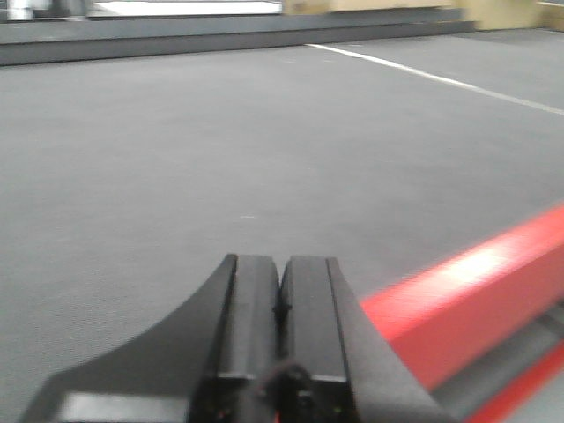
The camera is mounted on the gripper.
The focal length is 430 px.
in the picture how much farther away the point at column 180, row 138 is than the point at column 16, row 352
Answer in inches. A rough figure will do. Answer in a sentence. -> That's about 13 in.
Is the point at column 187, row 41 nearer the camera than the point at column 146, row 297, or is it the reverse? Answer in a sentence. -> The closer one is the point at column 146, row 297.
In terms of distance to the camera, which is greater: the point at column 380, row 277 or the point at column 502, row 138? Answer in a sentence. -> My answer is the point at column 502, row 138.
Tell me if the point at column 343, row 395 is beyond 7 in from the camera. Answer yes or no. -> no
